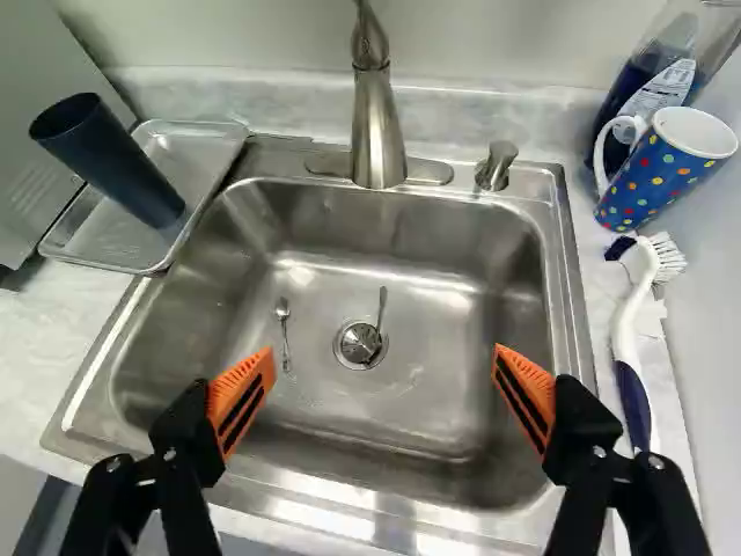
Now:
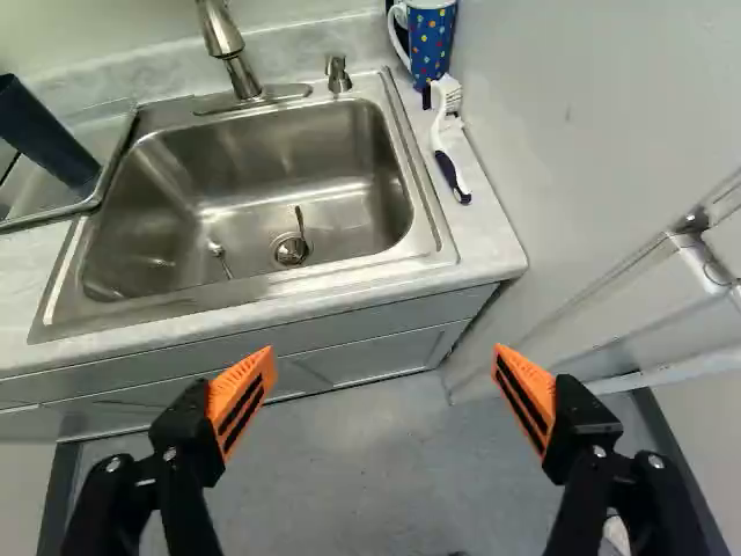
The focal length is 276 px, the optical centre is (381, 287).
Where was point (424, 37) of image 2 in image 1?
[658, 180]
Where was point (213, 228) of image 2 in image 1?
[285, 284]
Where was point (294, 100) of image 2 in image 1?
[427, 185]
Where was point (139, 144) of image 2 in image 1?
[233, 189]
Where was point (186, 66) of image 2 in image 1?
[313, 106]
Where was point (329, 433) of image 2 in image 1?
hidden
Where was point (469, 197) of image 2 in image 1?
hidden
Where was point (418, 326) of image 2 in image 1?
hidden
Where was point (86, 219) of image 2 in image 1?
[149, 281]
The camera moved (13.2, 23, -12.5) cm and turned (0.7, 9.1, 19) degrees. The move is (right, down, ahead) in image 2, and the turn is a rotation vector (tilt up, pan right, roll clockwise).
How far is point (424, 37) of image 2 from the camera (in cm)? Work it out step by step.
Match in image 1: (658, 180)
Lens distortion: too large to triangulate
Estimated depth ~ 46.8 cm
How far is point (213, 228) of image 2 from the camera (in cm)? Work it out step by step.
Match in image 1: (285, 284)
Lens distortion: small
Without the rotation = (285, 284) rotated by (-0.7, -9.1, -19) degrees = (239, 328)
Shift in y = 328 - 228 = 100 px
Pixels from centre = 328 - 287 = 41 px
Depth = (focal length * move down - pixels from centre * move ahead) / shift = (276 * 23 - 41 * (-12.5)) / 100 = (6348 - (-512.5)) / 100 = 6860.5 / 100 = 68.6 cm
